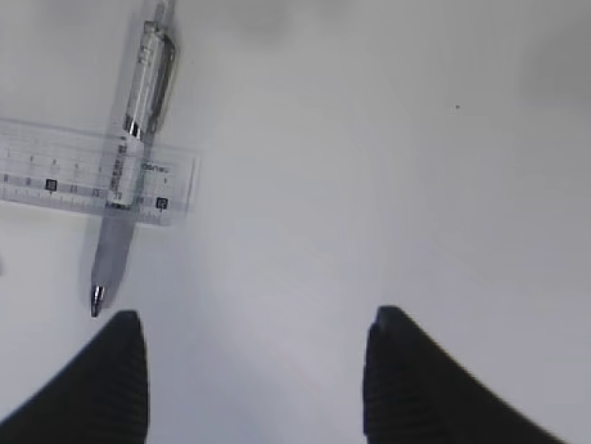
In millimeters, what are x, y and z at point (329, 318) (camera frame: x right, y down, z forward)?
(17, 47, 313)

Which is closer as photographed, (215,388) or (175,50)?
(175,50)

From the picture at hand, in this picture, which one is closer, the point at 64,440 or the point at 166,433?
the point at 64,440

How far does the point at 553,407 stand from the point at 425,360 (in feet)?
0.875

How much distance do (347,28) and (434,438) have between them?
0.784 feet

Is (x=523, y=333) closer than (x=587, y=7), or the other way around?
(x=587, y=7)

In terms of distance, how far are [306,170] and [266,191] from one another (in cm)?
2.1

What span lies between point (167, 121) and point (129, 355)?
0.674 feet

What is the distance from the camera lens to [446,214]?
31.0 centimetres

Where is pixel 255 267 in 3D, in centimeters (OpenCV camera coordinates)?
(-2.0, 2.2, 30.6)

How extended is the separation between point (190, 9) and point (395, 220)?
13.8 cm

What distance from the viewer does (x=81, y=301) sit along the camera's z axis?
11.87 inches

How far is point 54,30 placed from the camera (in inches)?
11.03

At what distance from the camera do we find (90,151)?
285mm

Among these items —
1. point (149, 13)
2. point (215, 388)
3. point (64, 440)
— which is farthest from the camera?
point (215, 388)

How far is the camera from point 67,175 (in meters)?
0.283

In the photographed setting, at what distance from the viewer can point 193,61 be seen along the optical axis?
0.288 metres

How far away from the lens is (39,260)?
11.68 inches

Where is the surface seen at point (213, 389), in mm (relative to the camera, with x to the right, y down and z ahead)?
(-41, 83, 315)

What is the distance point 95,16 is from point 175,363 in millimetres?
169

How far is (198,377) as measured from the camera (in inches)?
12.33

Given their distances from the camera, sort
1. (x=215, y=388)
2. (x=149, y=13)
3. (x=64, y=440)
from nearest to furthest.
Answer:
1. (x=64, y=440)
2. (x=149, y=13)
3. (x=215, y=388)

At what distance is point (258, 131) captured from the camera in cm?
29.6
